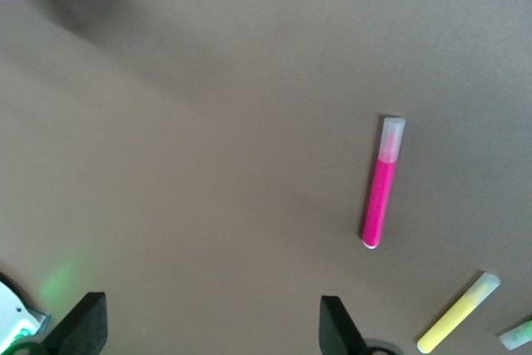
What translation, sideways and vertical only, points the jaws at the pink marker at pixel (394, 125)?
13.4 cm right / 9.4 cm up
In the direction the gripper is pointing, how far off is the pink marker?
roughly 12.6 cm
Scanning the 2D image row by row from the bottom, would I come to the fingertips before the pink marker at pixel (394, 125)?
yes
